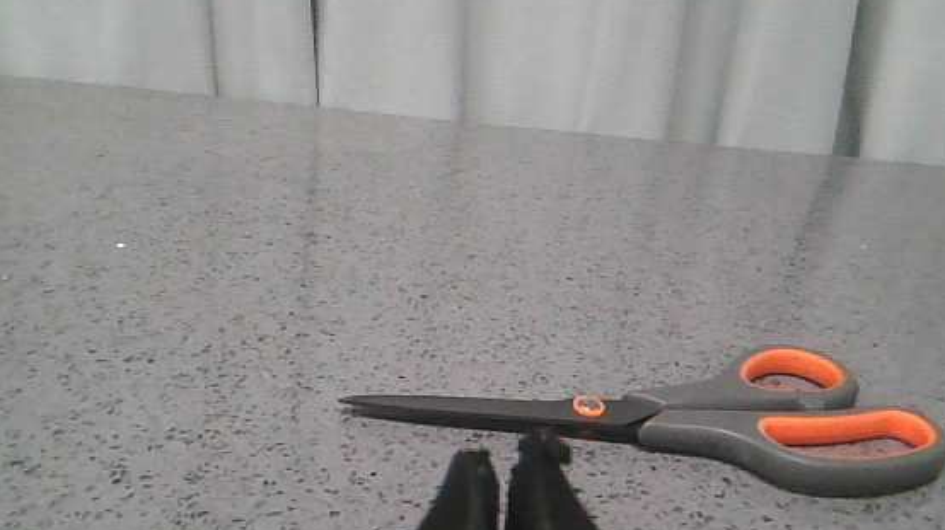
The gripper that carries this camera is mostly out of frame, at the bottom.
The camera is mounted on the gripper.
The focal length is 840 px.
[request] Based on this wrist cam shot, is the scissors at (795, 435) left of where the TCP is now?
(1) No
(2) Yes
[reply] (1) No
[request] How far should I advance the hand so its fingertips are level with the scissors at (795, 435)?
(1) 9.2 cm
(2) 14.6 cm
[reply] (2) 14.6 cm
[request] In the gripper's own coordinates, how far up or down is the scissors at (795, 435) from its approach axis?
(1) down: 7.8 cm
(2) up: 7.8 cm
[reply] (1) down: 7.8 cm
